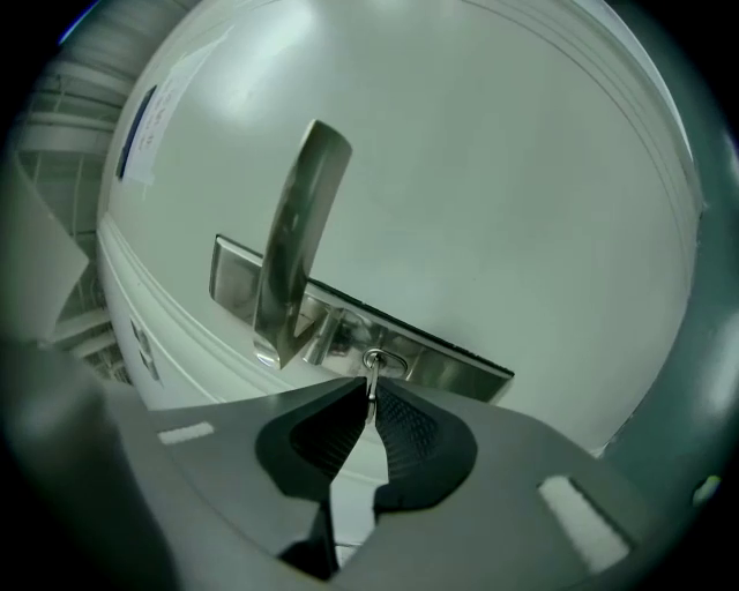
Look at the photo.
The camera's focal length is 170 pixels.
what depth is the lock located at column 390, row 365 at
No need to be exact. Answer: about 0.14 m
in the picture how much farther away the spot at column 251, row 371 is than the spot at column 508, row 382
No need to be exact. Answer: about 0.03 m
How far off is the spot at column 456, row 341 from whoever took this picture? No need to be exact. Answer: about 0.13 m
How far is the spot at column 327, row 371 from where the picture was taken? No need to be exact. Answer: about 0.15 m
